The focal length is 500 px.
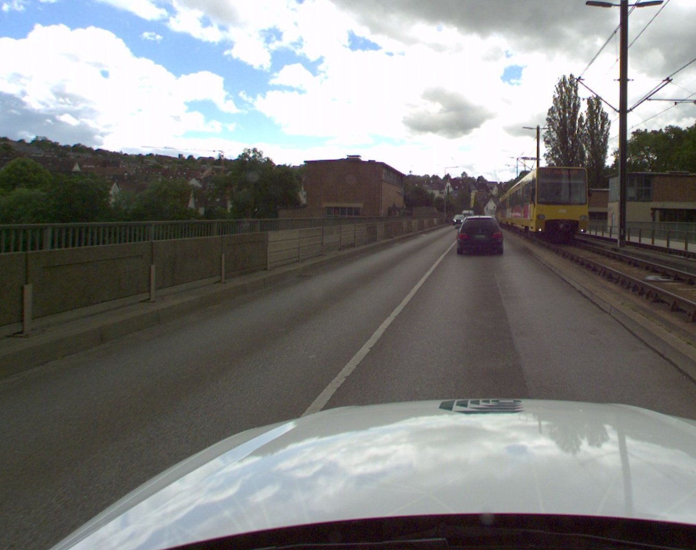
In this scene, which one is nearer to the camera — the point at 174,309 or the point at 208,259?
the point at 174,309

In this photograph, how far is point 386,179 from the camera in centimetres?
7734

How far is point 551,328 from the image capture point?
6396 mm

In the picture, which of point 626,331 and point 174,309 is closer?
point 626,331

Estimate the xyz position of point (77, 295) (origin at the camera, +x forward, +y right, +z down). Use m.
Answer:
(7.39, -3.22, 0.19)

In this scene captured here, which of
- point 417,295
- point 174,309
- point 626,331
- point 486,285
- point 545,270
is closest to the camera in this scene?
point 626,331

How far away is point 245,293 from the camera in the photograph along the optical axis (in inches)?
421

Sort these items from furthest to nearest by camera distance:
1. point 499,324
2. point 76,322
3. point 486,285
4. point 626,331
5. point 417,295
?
point 486,285 → point 417,295 → point 76,322 → point 499,324 → point 626,331

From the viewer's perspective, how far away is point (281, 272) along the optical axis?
1264cm

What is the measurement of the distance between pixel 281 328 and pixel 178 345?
126 cm

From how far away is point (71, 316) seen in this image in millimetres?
7349

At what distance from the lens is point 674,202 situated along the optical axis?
125 ft

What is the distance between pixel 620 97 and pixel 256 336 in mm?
16297

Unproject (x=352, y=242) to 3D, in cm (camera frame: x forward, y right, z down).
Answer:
(2039, 30, -126)

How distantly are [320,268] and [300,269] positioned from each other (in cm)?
149

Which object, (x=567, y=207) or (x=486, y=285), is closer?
(x=486, y=285)

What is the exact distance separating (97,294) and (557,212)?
19.1m

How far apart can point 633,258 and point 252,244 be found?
33.8 ft

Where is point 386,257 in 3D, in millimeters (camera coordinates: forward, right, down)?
(18406, 1473, -596)

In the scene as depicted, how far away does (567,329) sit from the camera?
20.8 feet

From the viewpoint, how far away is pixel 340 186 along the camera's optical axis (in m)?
74.4

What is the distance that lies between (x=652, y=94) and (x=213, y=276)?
1619 centimetres

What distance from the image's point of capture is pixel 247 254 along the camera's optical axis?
11766 mm
